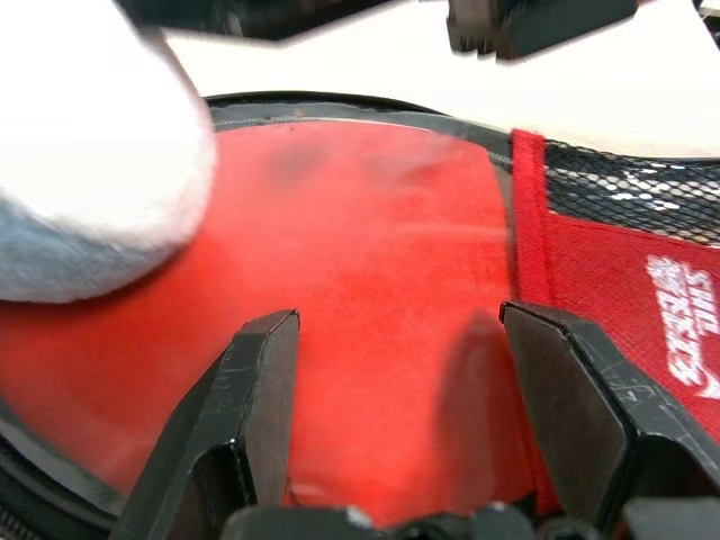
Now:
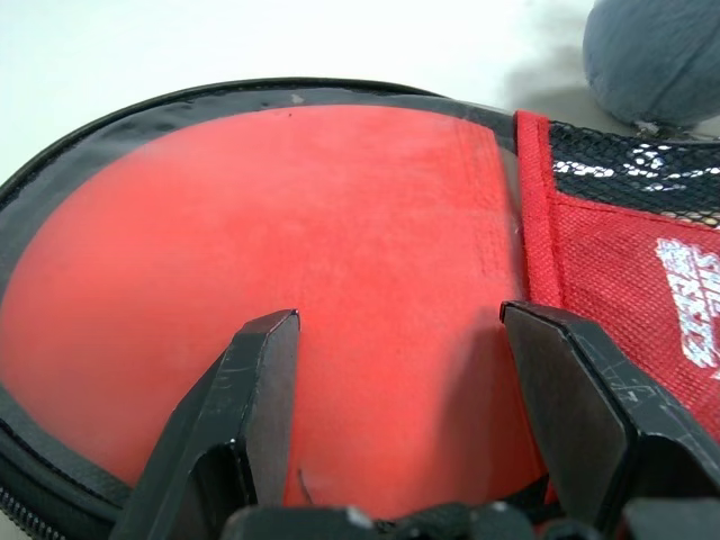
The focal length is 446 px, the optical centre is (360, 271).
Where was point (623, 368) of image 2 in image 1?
on the gripper
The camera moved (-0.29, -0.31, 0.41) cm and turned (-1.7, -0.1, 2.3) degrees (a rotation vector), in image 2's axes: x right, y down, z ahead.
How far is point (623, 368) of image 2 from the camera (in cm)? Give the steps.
Same point in image 1: it moves with the camera, so can't triangulate
Depth ≈ 6.8 cm
